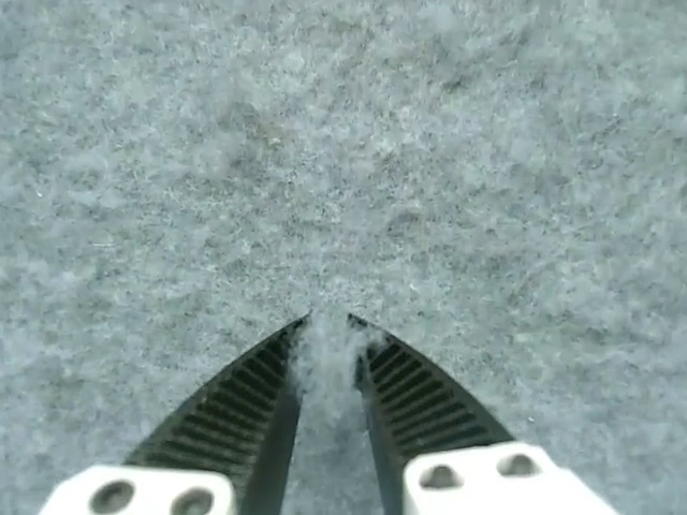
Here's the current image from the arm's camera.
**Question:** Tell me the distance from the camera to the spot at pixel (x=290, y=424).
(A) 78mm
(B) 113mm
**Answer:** B

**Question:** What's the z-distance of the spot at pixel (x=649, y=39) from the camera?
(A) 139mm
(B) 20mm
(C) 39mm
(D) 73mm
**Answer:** A

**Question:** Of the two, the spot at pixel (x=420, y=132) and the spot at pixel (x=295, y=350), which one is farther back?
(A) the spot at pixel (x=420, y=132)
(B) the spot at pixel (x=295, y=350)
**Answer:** A

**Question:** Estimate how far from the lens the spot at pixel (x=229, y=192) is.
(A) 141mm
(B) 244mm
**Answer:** A

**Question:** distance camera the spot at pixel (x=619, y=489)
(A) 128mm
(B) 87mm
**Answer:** A

